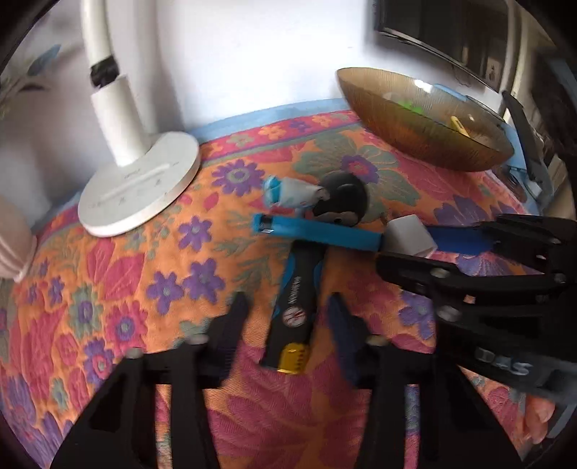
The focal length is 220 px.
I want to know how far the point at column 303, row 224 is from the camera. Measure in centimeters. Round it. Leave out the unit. 13
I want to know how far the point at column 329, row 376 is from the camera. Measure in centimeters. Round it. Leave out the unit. 10
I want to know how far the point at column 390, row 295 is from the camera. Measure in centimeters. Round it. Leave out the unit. 12
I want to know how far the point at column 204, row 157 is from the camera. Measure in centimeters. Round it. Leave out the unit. 21
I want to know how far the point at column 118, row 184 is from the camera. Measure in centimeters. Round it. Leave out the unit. 17
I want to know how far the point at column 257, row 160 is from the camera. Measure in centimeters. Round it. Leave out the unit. 21
